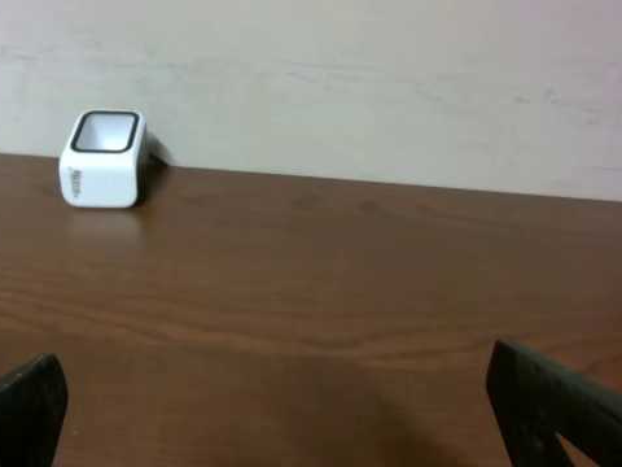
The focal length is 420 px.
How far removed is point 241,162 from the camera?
597 millimetres

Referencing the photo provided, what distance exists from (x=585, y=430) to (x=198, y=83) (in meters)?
0.56

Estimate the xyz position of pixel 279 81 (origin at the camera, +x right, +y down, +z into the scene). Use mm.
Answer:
(-42, -197, 540)

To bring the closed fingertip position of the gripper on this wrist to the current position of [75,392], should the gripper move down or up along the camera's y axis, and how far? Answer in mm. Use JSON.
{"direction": "down", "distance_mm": 72}

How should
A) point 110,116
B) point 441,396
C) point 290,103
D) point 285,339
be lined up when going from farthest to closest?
point 290,103
point 110,116
point 285,339
point 441,396

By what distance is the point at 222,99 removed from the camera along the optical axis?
1.814 feet

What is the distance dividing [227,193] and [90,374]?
300 mm

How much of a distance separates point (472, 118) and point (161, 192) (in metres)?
0.41

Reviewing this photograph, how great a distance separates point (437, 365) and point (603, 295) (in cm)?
21.6

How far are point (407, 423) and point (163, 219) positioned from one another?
1.069ft

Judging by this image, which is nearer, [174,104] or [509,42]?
[509,42]

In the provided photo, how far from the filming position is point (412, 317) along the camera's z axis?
1.220 ft

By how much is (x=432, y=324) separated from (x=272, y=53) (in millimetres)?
373

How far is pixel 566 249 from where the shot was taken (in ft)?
1.63

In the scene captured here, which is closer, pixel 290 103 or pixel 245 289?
pixel 245 289

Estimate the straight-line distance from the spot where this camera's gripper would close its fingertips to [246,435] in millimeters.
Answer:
189

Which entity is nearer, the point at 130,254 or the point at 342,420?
the point at 342,420

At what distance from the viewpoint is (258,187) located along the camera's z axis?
56.2 centimetres

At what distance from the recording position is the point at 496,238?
50.5cm

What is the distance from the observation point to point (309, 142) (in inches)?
22.85

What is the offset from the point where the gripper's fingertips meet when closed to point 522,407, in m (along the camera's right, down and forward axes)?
(0.051, -0.001, -0.010)

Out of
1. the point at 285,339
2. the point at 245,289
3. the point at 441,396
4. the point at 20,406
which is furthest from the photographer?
the point at 245,289

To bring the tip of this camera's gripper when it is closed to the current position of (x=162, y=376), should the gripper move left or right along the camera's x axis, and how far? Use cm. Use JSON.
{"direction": "left", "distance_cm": 9.4}

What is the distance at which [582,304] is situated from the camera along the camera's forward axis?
16.33 inches

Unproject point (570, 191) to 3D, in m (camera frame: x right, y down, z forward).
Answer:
(0.353, -0.058, 0.611)

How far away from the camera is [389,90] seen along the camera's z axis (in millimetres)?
544

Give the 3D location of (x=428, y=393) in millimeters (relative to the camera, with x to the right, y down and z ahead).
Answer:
(81, 112, 303)
